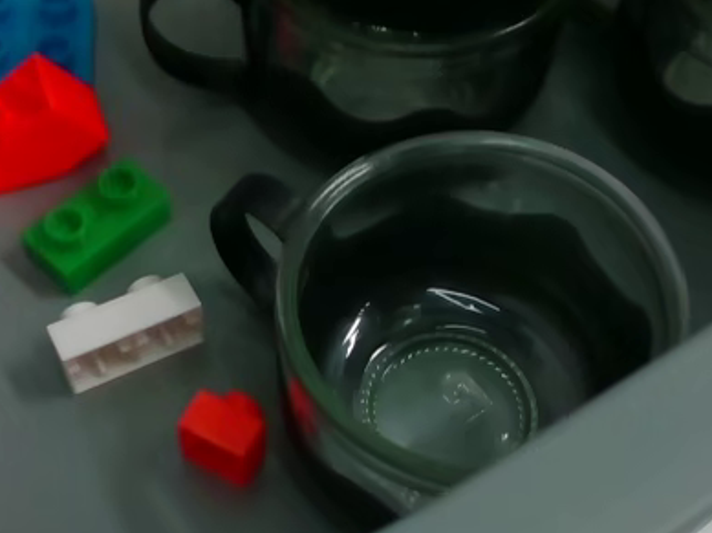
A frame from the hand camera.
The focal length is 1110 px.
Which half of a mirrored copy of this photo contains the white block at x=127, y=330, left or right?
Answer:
right
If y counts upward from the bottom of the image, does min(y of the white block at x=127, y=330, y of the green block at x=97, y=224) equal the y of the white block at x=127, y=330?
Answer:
yes
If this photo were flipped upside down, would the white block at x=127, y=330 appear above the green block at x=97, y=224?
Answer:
yes
